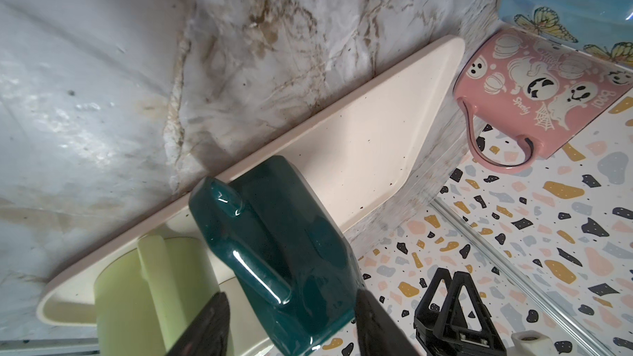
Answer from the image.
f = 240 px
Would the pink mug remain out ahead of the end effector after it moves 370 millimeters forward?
Nope

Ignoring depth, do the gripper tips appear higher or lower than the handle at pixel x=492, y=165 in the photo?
Lower

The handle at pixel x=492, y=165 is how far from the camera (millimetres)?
252 millimeters

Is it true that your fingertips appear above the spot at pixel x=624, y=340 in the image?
Yep

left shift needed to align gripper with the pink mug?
Nope

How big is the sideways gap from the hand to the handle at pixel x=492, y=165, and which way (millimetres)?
Right by 215 millimeters

